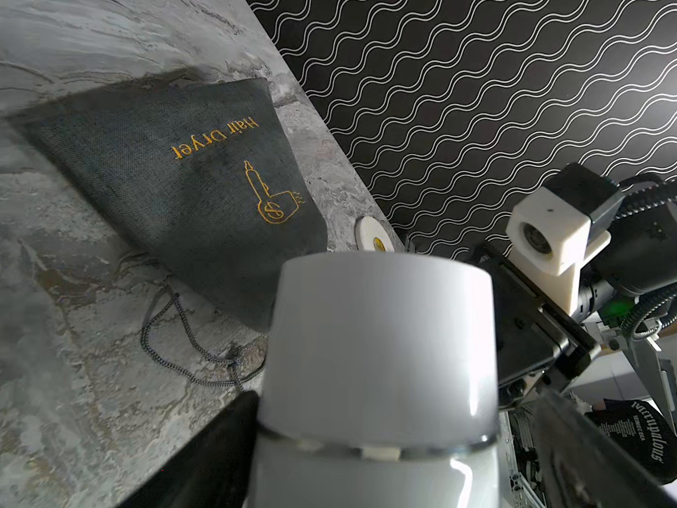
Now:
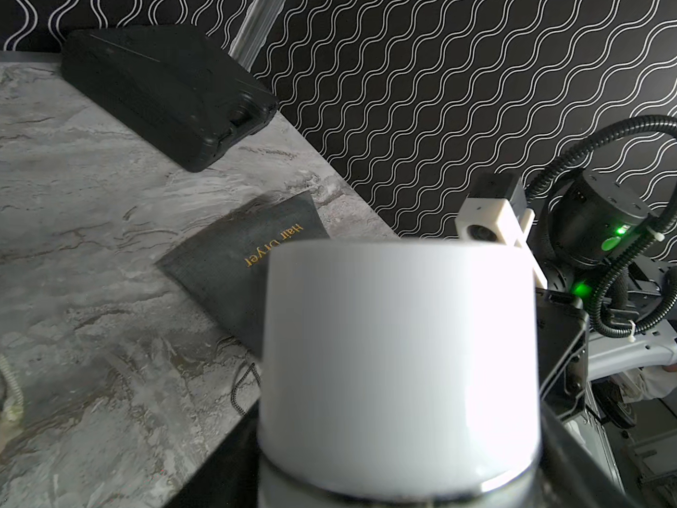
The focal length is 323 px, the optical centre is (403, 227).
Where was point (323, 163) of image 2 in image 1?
[275, 54]
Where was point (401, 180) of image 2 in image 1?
[366, 103]
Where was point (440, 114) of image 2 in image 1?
[429, 35]
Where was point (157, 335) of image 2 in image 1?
[10, 234]
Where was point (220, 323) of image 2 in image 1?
[126, 232]
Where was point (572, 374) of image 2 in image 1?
moved
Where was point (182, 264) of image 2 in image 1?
[62, 130]
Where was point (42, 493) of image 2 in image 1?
out of view
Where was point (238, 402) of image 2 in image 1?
[151, 345]
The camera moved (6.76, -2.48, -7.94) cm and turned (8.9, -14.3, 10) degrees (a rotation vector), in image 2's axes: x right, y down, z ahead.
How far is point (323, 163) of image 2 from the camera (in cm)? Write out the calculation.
In image 1: (275, 54)
Lens distortion: small, but non-square pixels can throw off triangulation
Depth by eye ~ 71.5 cm
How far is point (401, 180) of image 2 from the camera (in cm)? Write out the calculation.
In image 1: (366, 103)
Lens distortion: small, but non-square pixels can throw off triangulation
Depth by eye ~ 76.1 cm
